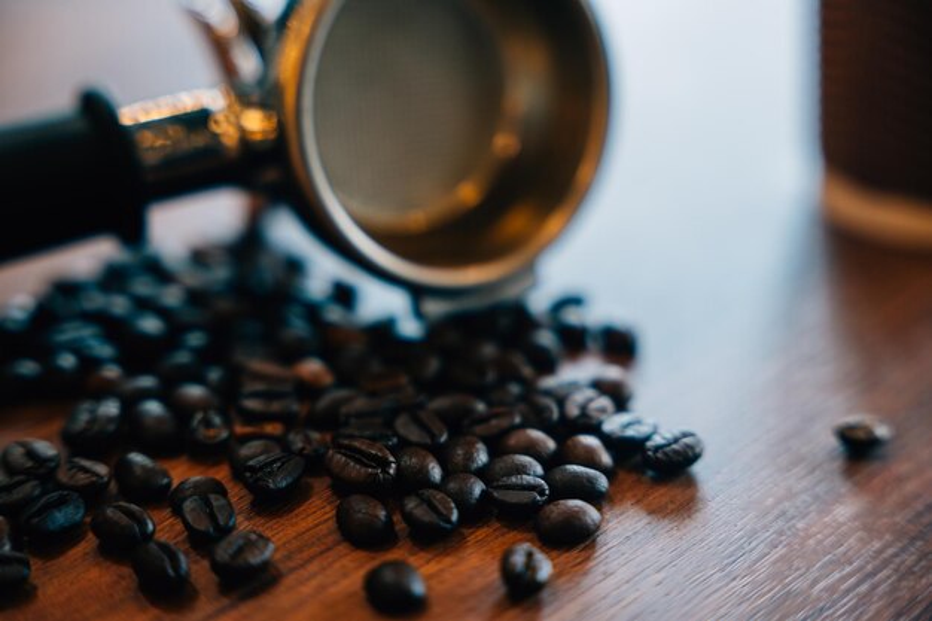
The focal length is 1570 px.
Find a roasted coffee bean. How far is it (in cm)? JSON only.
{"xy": [361, 465], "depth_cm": 25.8}
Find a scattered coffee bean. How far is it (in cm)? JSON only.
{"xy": [567, 523], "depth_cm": 24.7}
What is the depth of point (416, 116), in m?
0.322
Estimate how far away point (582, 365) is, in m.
0.305
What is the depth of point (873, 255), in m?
0.337
